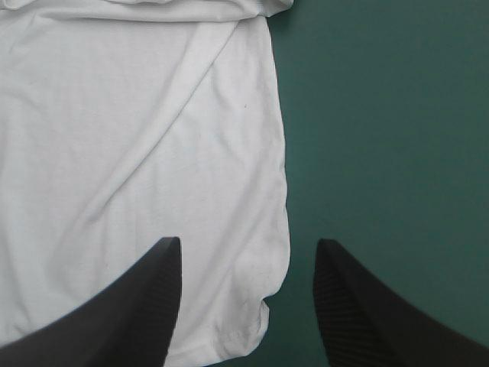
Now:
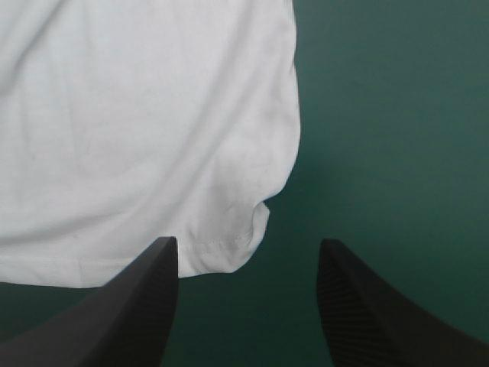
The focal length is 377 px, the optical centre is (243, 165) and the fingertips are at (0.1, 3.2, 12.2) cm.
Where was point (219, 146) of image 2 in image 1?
[236, 260]
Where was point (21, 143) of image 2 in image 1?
[99, 255]
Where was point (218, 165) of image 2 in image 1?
[235, 273]
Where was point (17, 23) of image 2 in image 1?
[110, 177]
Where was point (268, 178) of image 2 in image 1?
[270, 282]
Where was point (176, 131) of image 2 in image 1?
[208, 249]
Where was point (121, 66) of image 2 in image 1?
[174, 204]
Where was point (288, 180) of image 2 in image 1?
[283, 284]
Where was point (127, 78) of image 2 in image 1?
[177, 212]
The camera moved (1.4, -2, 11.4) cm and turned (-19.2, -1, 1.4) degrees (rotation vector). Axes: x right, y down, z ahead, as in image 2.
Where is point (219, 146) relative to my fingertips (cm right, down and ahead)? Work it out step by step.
Match in image 1: (236, 260)
Lens distortion: small
With the camera's turn undone = (236, 260) rotated by (19.2, 1, -1.4) degrees = (243, 132)
Disparity in x = 243 − 219 = 24 px
Pixels from centre = 243 − 243 = 0 px
Depth = (focal length × move right − pixels from centre × move ahead) / disparity = (377 × 1.4 − 0 × 11.4) / 24 = (527.8 − 0) / 24 = 527.8 / 24 = 22.0 cm
Right of the camera = (x − centre x) × depth / focal length = (219 − 243) × 22.0 / 377 = -1.4 cm
Down from the camera = (y − centre y) × depth / focal length = (146 − 165) × 22.0 / 377 = -1.1 cm
Offset = (right, down, depth) − fingertips = (-1.4, -1.1, 22.0) − (0.1, 3.2, 12.2) = (-1.5, -4.3, 9.8) cm
Between the fingers? no
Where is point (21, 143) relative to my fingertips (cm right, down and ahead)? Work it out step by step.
Match in image 1: (99, 255)
Lens distortion: small
With the camera's turn undone = (99, 255) rotated by (19.2, 1, -1.4) degrees = (110, 130)
Disparity in x = 110 − 21 = 89 px
Pixels from centre = 110 − 243 = -133 px
Depth = (focal length × move right − pixels from centre × move ahead) / disparity = (377 × 1.4 − (-133) × 11.4) / 89 = (527.8 − (-1516.2)) / 89 = 2044 / 89 = 23.0 cm
Right of the camera ≈ -13.4 cm
Down from the camera ≈ -1.4 cm
Offset = (right, down, depth) − fingertips = (-13.4, -1.4, 23.0) − (0.1, 3.2, 12.2) = (-13.5, -4.6, 10.8) cm
Between the fingers? no
